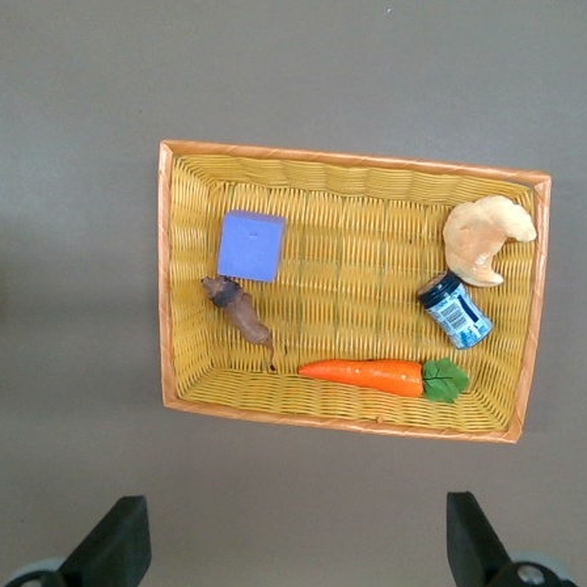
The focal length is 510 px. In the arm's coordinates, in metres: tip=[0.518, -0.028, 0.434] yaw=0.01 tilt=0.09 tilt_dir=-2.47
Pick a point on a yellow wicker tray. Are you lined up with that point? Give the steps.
Yellow wicker tray: pixel (363, 245)
Going straight down, the gripper lands at: (345, 305)
Error right in the picture: about 0.021 m
Error up in the picture: about 0.068 m
Picture right, in the arm's axes = (cos(yaw), sin(yaw)) = (cos(0.01), sin(0.01)) = (1.000, 0.010)
Picture up, in the arm's axes = (-sin(yaw), cos(yaw)) = (-0.010, 1.000)
Move = error right * picture right + error up * picture up = 0.021 * (1.000, 0.010) + 0.068 * (-0.010, 1.000) = (0.020, 0.068) m
Target = tip + move = (0.518, -0.028) + (0.020, 0.068) = (0.538, 0.040) m
Distance to move = sqrt(0.020^2 + 0.068^2) = 0.071 m
Lined up (within 0.02 m)? 0.071 >= 0.02, so no
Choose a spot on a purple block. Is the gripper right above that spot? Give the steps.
Purple block: pixel (253, 236)
Going straight down, the gripper lands at: (345, 305)
Error right in the picture: about -0.090 m
Error up in the picture: about 0.080 m
Picture right, in the arm's axes = (cos(yaw), sin(yaw)) = (cos(0.01), sin(0.01)) = (1.000, 0.010)
Picture up, in the arm's axes = (-sin(yaw), cos(yaw)) = (-0.010, 1.000)
Move = error right * picture right + error up * picture up = -0.090 * (1.000, 0.010) + 0.080 * (-0.010, 1.000) = (-0.091, 0.079) m
Target = tip + move = (0.518, -0.028) + (-0.091, 0.079) = (0.427, 0.051) m
Distance to move = sqrt((-0.091)^2 + 0.079^2) = 0.121 m
Lined up (within 0.02 m)? 0.121 >= 0.02, so no
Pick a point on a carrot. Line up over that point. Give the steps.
Carrot: pixel (439, 380)
Going straight down, the gripper lands at: (345, 305)
Error right in the picture: about 0.105 m
Error up in the picture: about -0.081 m
Picture right, in the arm's axes = (cos(yaw), sin(yaw)) = (cos(0.01), sin(0.01)) = (1.000, 0.010)
Picture up, in the arm's axes = (-sin(yaw), cos(yaw)) = (-0.010, 1.000)
Move = error right * picture right + error up * picture up = 0.105 * (1.000, 0.010) + (-0.081) * (-0.010, 1.000) = (0.106, -0.080) m
Target = tip + move = (0.518, -0.028) + (0.106, -0.080) = (0.624, -0.108) m
Distance to move = sqrt(0.106^2 + (-0.080)^2) = 0.133 m
Lined up before the move (within 0.02 m)? 0.133 >= 0.02, so no
